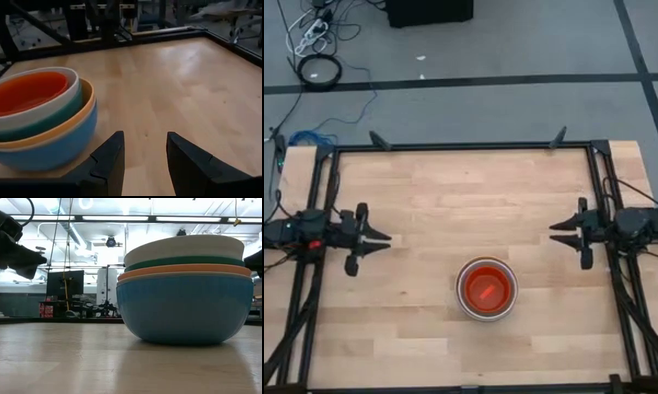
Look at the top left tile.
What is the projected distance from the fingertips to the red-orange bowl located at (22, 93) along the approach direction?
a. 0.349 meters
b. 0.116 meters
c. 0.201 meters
c. 0.201 meters

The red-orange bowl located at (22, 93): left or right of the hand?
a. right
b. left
b. left

